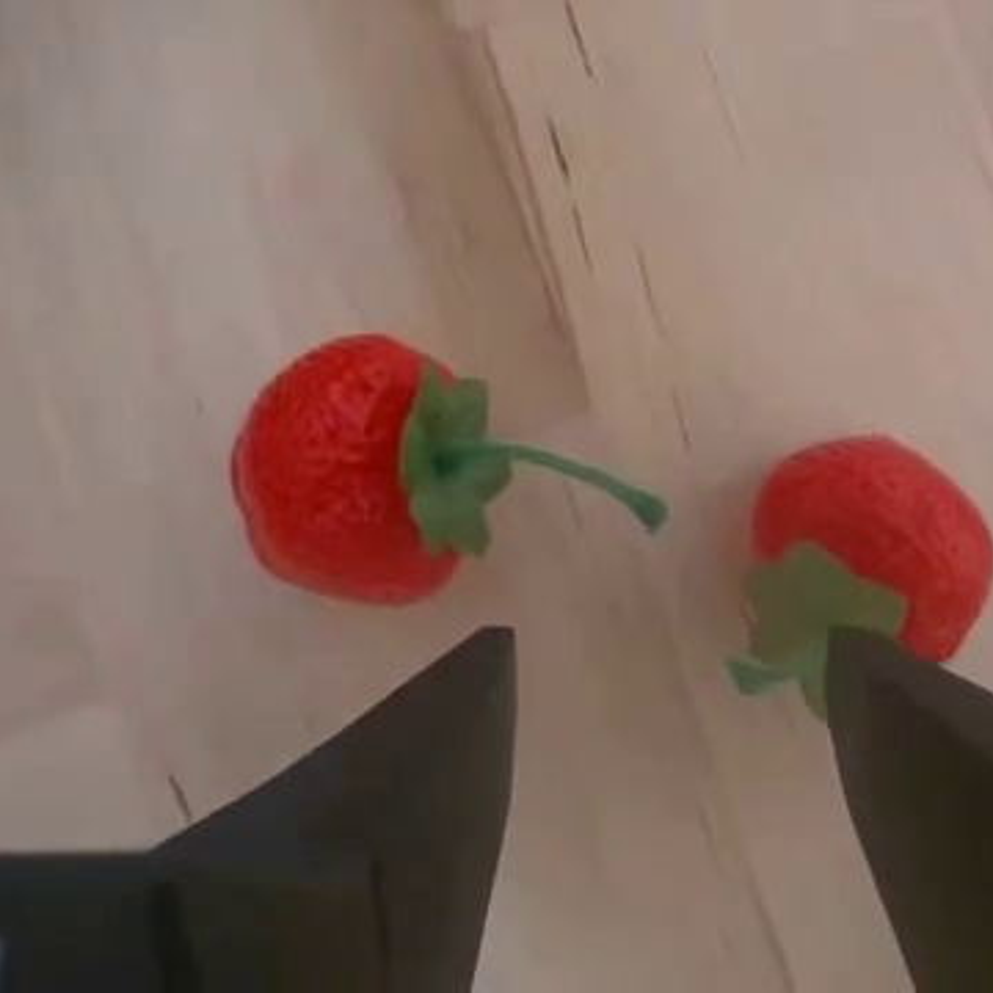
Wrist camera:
Please say distance from gripper finger tip until the red strawberry located at <370, 470>. Reply in plain English.
Answer:
5 centimetres, roughly.
